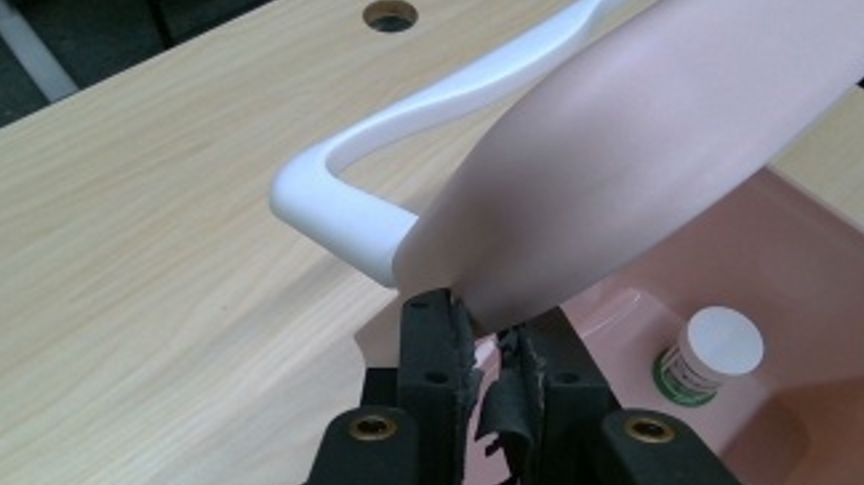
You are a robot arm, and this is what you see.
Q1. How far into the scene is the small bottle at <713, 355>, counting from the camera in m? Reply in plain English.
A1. The distance between the lens and the small bottle at <713, 355> is 0.30 meters.

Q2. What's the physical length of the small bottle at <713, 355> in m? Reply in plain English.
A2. The actual length of the small bottle at <713, 355> is close to 0.06 meters.

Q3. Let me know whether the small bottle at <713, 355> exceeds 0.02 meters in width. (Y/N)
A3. Y

